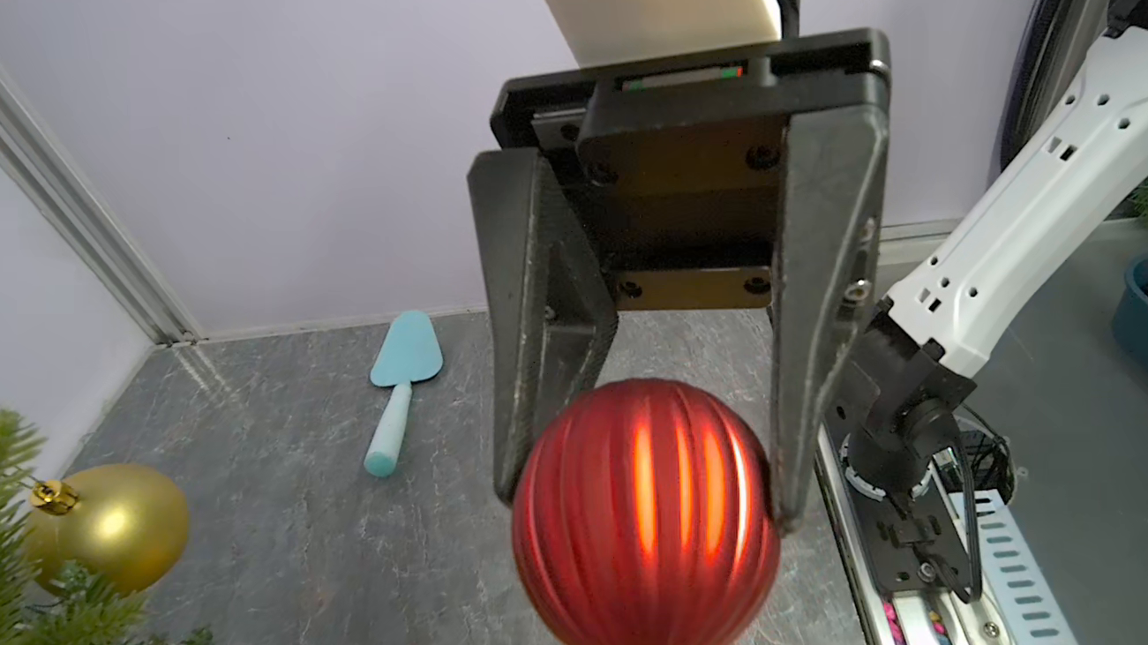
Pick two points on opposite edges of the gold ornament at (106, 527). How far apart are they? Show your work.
Real span ≈ 4.6 cm
Edge pixels: (106, 465), (106, 578)
Span in pixels = 578 - 465 = 113 px
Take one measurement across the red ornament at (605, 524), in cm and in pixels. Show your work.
Real span ≈ 4.5 cm
Edge pixels: (511, 532), (766, 511)
Span in pixels = sqrt((766 - 511)^2 + (532 - 511)^2) = 256 px
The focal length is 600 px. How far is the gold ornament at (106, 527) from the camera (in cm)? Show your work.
Distance = focal length * real span / span in pixels = 600 * 4.6 / 113 = 24.4 cm
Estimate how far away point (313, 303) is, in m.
0.72
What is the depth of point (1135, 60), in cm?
31.7
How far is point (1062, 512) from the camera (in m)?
0.46
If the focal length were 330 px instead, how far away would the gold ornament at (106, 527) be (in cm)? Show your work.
Distance = focal length * real span / span in pixels = 330 * 4.6 / 113 = 13.4 cm
